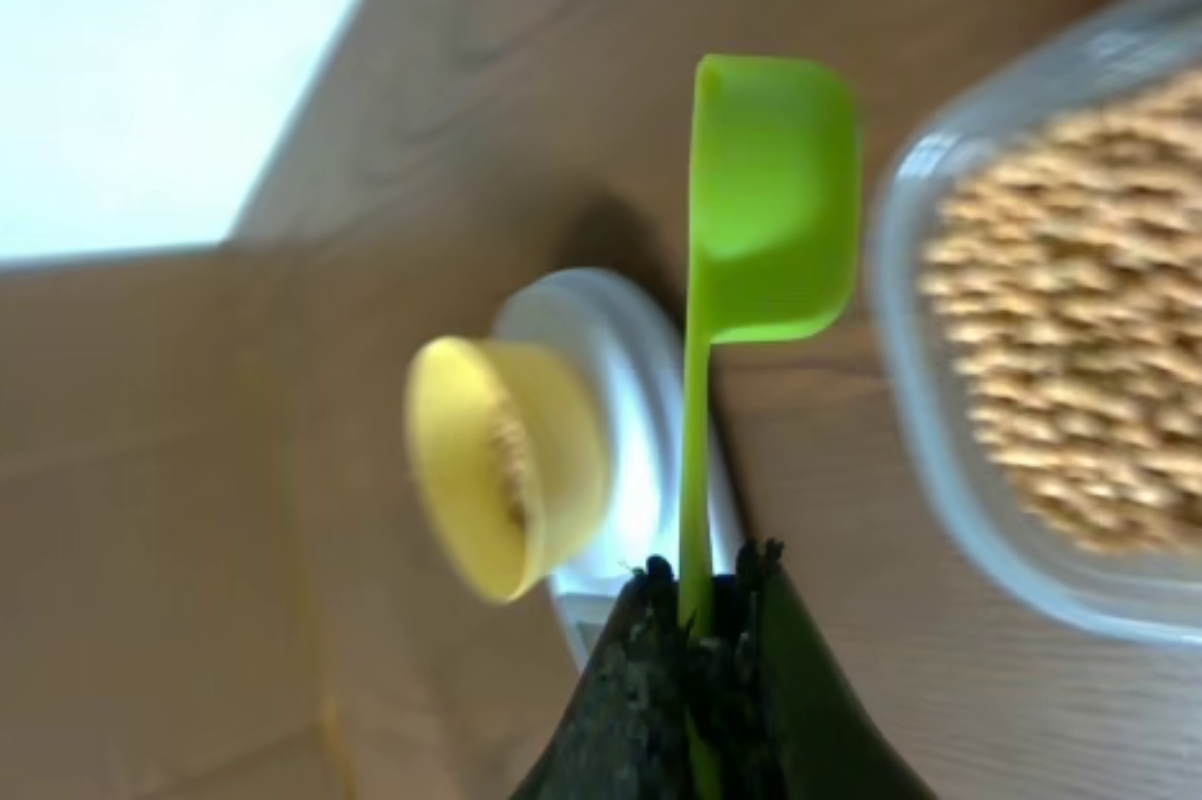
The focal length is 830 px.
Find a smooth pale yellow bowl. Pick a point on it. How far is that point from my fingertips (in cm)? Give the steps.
Where the fingertips would meet: at (679, 639), depth ~ 9.5 cm
Smooth pale yellow bowl: at (498, 378), depth ~ 33.4 cm
Forward = object depth - fingertip depth = 33.4 - 9.5 = 23.9 cm
Right of the fingertips ~ -7.3 cm
Down from the fingertips ~ -1.7 cm
Distance = sqrt(forward**2 + right**2 + down**2) = sqrt(23.9**2 + (-7.3)**2 + (-1.7)**2) = 25.0 cm
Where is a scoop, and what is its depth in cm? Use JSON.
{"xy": [772, 142], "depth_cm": 11.3}
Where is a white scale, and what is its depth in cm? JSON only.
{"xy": [583, 311], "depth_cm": 36.1}
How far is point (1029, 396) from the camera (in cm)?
18.5
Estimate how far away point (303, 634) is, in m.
1.01
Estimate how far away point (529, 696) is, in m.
0.56
